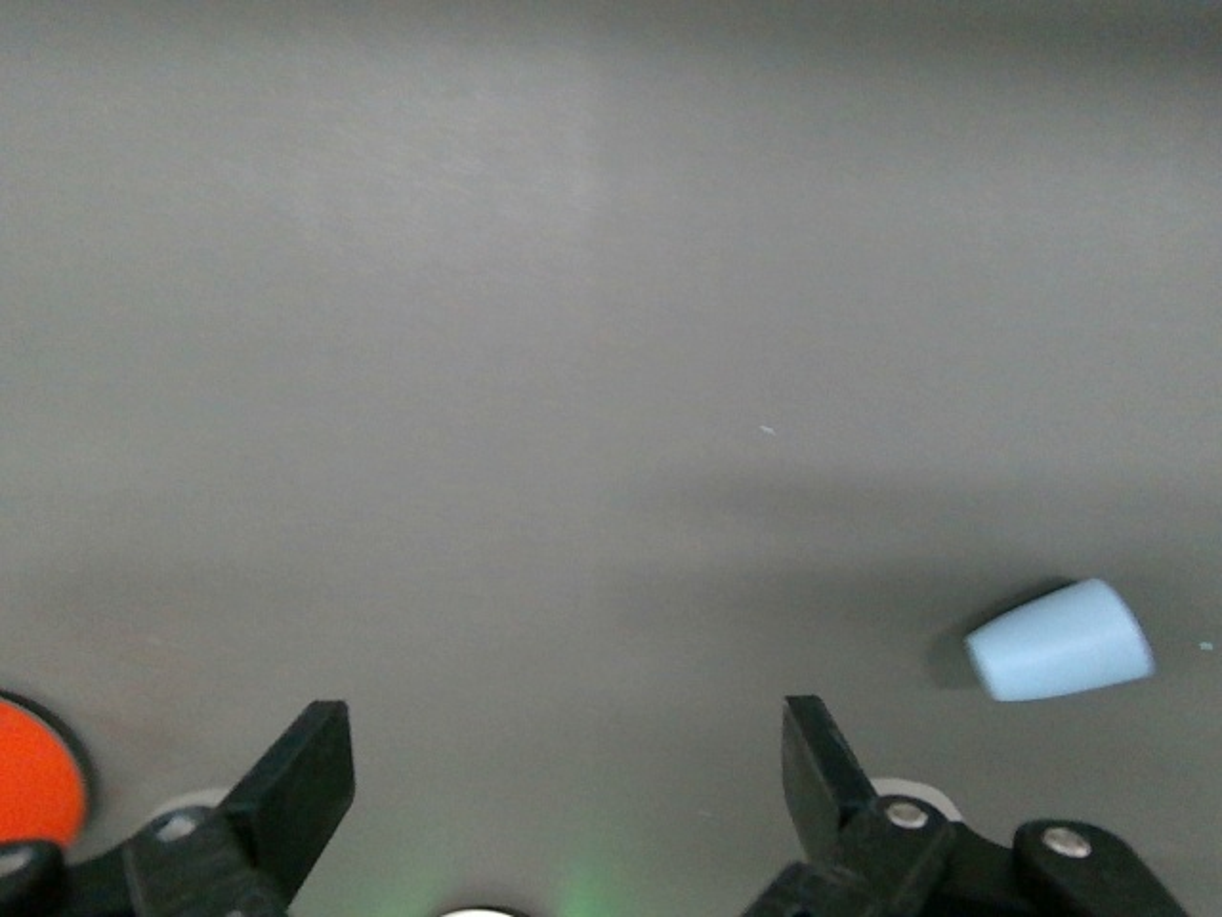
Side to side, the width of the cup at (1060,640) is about 3.0 inches.
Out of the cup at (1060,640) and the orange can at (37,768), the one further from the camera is the orange can.
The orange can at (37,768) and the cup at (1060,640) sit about 33.9 inches from each other.
